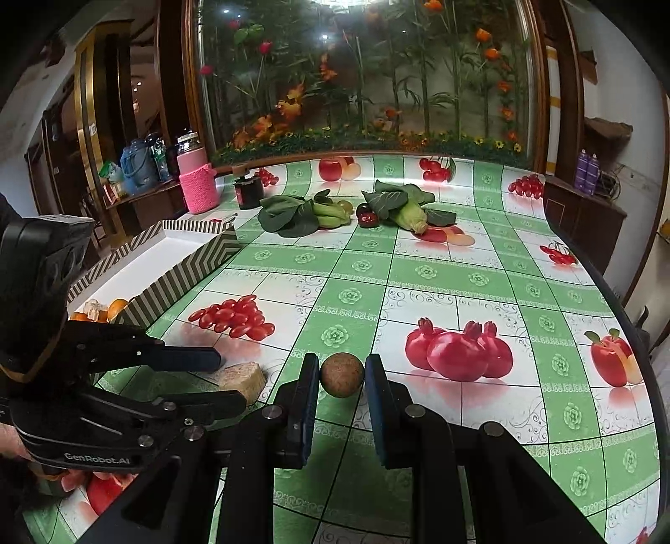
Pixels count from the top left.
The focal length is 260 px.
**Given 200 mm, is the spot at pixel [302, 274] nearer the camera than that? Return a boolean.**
False

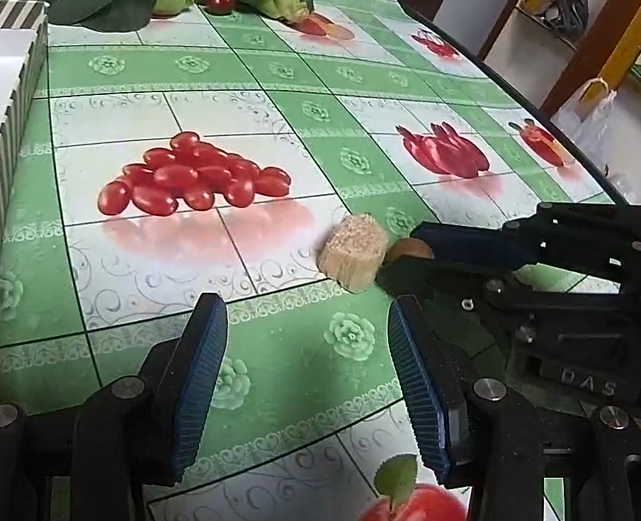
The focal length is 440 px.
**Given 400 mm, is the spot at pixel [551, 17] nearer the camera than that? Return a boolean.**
False

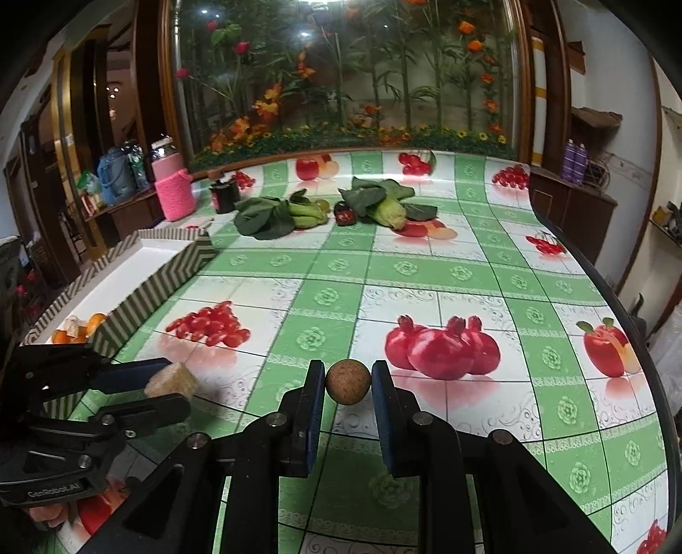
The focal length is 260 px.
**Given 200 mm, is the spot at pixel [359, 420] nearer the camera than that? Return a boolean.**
True

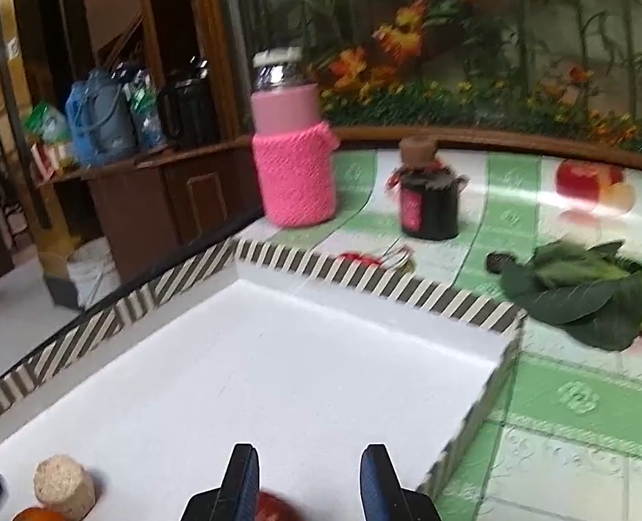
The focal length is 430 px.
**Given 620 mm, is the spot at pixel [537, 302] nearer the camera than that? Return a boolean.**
True

